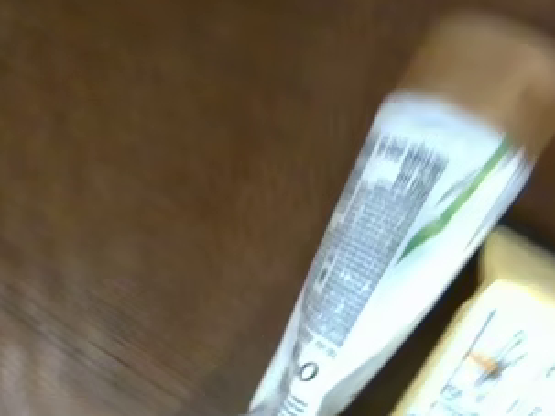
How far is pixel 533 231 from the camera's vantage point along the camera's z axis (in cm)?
21.2

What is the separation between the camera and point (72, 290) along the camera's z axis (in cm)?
27.9

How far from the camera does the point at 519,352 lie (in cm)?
17.7

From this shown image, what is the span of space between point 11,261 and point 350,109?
0.617 feet

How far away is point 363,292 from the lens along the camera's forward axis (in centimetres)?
18.0

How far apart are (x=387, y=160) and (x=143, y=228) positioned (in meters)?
0.130

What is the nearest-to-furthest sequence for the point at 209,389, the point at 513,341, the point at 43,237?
1. the point at 513,341
2. the point at 209,389
3. the point at 43,237

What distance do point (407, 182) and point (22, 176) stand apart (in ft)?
0.695

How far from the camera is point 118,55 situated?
29.1 cm

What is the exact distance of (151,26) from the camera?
11.26 inches

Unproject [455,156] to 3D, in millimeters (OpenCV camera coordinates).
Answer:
(50, -14, 179)

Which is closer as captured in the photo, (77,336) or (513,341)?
(513,341)

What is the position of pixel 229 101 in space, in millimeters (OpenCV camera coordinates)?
(-22, -46, 263)

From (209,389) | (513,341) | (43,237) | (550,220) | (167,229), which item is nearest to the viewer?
(513,341)

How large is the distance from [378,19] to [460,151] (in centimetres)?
8.8

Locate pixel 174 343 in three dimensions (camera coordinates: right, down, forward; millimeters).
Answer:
(-45, 59, 254)

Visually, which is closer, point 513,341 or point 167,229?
point 513,341

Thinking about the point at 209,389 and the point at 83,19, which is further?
the point at 83,19

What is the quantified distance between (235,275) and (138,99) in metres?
0.099

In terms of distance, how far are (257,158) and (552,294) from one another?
12.4cm

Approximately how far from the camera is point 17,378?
0.284m

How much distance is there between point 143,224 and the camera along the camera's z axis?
270 mm

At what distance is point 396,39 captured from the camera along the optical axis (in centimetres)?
24.1
